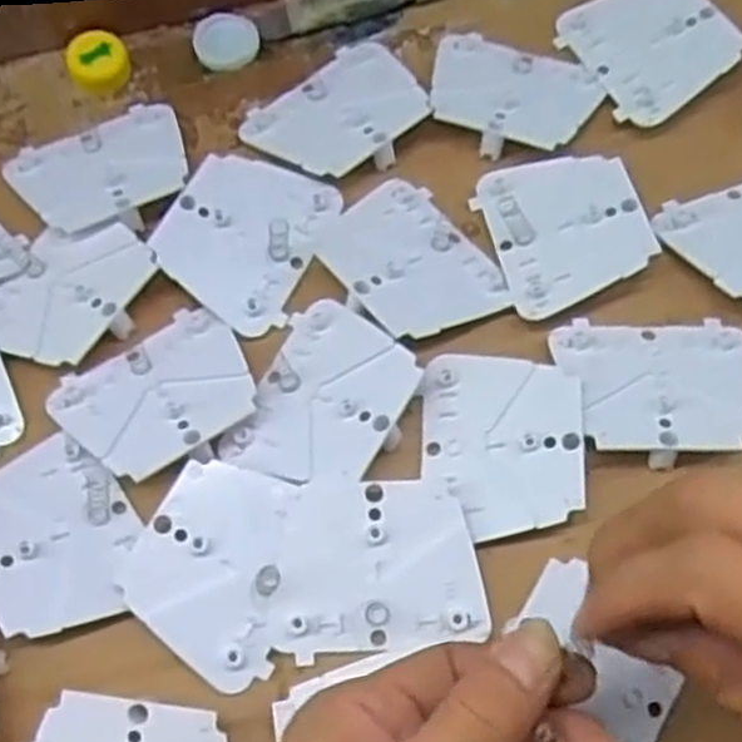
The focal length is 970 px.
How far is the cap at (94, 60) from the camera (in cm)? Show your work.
Edge pixels: (64, 60), (130, 60)
Physical size: about 3.3 cm
Apparent size = 130 - 64 = 66 px
Depth = focal length * physical size / apparent size = 970 * 3.3 / 66 = 48.5 cm
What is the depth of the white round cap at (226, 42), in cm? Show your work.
Edge pixels: (191, 41), (261, 41)
Physical size: about 3.5 cm
Apparent size = 261 - 191 = 70 px
Depth = focal length * physical size / apparent size = 970 * 3.5 / 70 = 48.5 cm
